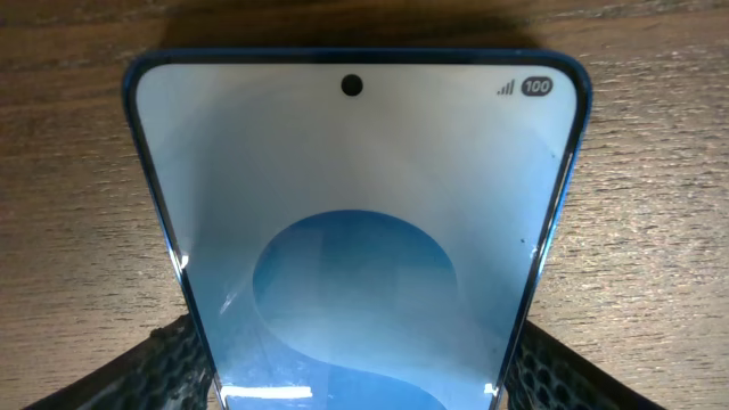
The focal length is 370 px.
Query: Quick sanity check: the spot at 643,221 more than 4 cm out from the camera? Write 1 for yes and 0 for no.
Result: 1
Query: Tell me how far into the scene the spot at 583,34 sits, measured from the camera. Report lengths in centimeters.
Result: 6.2 cm
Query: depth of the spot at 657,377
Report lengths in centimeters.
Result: 10.5 cm
